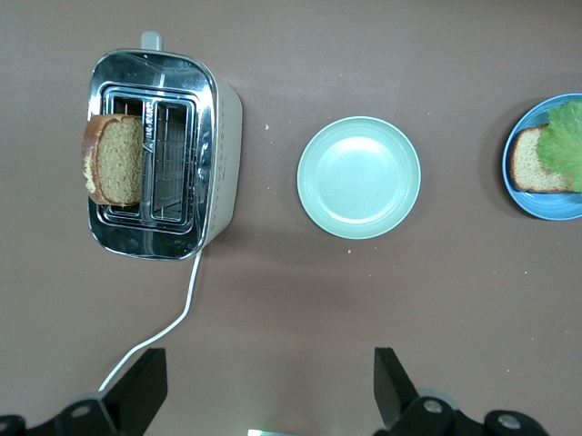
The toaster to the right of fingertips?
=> nope
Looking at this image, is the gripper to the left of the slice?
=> nope
